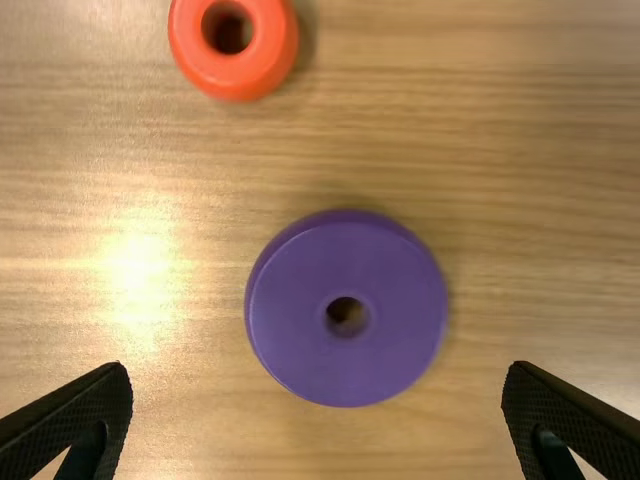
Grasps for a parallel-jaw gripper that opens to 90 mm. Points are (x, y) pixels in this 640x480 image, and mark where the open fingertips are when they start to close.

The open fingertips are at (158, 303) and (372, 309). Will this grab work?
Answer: No

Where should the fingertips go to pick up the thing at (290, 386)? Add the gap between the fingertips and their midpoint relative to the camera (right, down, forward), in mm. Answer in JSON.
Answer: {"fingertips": [[233, 315], [456, 286]], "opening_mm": 90, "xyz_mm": [12, 24, 156]}

